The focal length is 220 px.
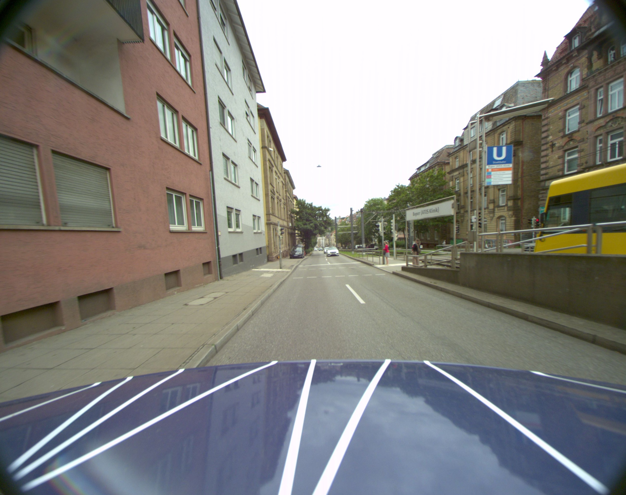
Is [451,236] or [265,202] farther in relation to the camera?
[451,236]

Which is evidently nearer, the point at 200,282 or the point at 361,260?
the point at 200,282

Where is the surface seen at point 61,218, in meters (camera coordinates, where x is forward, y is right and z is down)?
(3.95, -4.53, -0.56)

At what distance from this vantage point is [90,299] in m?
4.30

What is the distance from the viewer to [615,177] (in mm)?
5521

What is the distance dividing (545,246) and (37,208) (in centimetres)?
1271

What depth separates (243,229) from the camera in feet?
45.3

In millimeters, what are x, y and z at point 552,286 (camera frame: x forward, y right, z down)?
(4135, 4487, 678)

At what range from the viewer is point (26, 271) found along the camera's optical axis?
338 centimetres

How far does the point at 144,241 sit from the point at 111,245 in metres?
0.97

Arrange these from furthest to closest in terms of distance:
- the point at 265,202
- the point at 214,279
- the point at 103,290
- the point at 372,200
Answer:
the point at 372,200 → the point at 265,202 → the point at 214,279 → the point at 103,290

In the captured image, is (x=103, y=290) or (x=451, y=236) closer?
(x=103, y=290)

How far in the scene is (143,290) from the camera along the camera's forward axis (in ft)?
18.5

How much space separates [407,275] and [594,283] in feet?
23.4

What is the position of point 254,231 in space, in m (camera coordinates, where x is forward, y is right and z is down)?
(16.80, -4.57, -1.38)

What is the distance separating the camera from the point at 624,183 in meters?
5.36

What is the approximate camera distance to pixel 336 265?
18.6 meters

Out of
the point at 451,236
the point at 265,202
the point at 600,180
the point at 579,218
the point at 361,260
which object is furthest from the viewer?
the point at 451,236

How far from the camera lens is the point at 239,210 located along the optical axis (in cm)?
1329

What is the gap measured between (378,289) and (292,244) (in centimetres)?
3500

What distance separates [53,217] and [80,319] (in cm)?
193

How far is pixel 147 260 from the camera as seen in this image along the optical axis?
19.1ft

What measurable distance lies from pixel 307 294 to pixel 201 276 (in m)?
4.17
